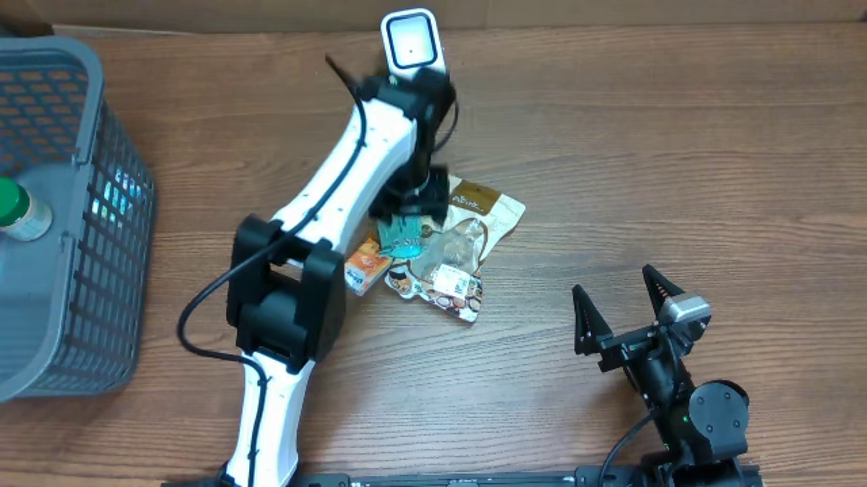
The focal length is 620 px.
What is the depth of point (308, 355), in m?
0.544
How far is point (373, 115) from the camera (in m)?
0.595
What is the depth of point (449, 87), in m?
0.736
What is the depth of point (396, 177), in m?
0.734
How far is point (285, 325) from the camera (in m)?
0.540
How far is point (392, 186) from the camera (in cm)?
74.7
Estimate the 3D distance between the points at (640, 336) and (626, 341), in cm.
1.8
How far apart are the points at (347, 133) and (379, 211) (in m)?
0.227
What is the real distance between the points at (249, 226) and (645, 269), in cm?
48.3
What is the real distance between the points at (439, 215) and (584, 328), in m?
0.225
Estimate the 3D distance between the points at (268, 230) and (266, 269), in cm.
6.9
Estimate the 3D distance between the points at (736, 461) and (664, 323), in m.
0.173
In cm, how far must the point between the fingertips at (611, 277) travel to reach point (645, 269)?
4.8
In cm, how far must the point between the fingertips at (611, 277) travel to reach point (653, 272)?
5.0
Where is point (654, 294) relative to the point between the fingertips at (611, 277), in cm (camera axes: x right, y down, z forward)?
5.6, 2.0, 0.9
